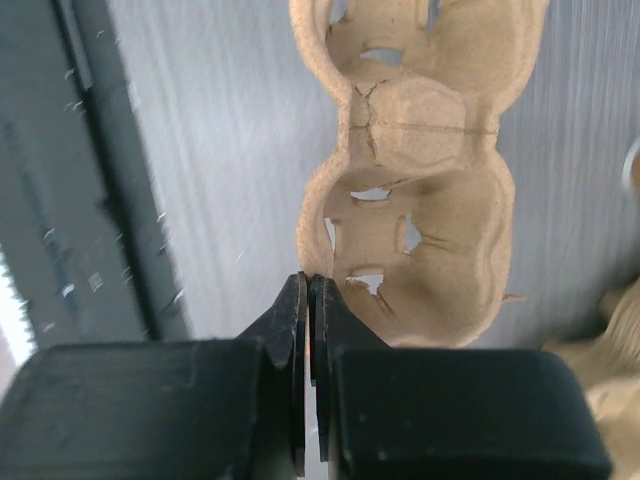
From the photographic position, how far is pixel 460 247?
0.598 ft

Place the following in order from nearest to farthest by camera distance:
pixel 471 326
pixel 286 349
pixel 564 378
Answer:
pixel 564 378 → pixel 286 349 → pixel 471 326

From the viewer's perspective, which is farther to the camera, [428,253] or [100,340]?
[100,340]

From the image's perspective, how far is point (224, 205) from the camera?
0.318m

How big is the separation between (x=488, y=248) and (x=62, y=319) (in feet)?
1.187

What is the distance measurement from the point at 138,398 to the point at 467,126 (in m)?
0.153

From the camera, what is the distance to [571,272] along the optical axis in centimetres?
32.9

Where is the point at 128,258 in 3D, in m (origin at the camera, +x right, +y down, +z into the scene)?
(-0.167, 0.016, 0.338)

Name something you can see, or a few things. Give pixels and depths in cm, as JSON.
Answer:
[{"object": "tan moulded-pulp cup carrier", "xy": [415, 125], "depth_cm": 13.9}]

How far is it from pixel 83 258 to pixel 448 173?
1.020 feet

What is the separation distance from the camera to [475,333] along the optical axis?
0.179 m

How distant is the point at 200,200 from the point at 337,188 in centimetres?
18.7

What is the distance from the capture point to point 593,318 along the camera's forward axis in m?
0.342

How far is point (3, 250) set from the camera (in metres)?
0.330

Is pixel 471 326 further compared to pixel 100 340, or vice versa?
pixel 100 340

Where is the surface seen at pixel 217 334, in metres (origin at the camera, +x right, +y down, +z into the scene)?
(-0.095, 0.086, 0.355)

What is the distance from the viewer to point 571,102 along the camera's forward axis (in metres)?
0.287

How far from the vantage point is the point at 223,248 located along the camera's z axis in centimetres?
32.9
